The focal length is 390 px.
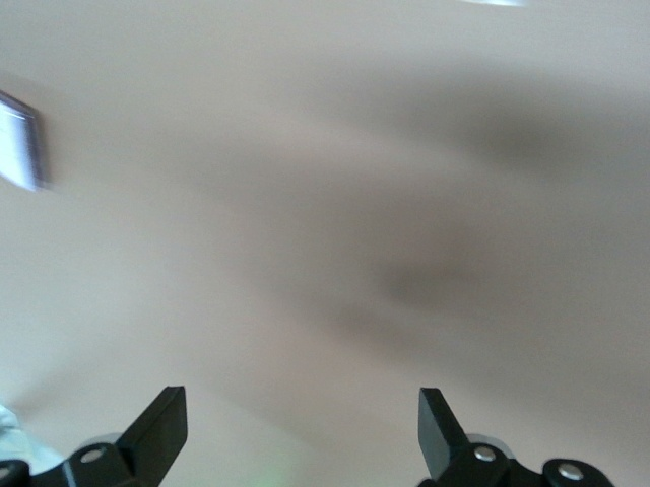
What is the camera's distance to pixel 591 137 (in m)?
0.203

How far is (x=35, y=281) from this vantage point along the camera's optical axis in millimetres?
514

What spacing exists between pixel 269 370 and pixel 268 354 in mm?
22

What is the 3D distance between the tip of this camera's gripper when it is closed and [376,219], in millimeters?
144

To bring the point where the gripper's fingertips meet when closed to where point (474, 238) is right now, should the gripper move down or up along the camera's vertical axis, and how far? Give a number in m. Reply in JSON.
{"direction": "up", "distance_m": 0.068}

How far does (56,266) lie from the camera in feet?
1.561

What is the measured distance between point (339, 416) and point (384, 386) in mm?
72

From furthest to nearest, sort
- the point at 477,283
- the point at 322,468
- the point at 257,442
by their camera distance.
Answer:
1. the point at 257,442
2. the point at 322,468
3. the point at 477,283

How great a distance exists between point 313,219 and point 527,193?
0.145 meters

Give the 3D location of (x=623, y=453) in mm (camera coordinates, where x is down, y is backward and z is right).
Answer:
(144, -274, 207)

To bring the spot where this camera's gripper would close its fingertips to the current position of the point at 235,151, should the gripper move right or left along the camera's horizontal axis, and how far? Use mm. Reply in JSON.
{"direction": "left", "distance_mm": 60}

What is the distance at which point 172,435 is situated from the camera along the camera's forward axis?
0.449 feet

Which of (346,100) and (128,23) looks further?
(128,23)

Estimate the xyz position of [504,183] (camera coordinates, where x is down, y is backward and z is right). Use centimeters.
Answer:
(-3.8, -23.0, 10.3)

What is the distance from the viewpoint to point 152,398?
0.520m

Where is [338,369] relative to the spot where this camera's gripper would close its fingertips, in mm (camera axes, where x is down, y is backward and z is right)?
(48, -190, 20)

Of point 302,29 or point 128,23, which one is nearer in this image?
point 302,29

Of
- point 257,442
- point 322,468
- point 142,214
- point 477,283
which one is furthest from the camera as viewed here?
point 257,442

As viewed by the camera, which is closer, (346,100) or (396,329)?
(346,100)

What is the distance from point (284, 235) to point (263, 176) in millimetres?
50

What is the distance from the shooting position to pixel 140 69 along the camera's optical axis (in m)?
0.300

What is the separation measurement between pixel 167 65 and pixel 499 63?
22.8 centimetres

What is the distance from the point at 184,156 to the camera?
320 millimetres

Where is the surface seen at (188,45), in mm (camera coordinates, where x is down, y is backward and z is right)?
(-143, -275, -98)

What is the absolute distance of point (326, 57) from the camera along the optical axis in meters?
0.240

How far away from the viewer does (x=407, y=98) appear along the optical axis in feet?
0.761

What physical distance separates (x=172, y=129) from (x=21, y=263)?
356 mm
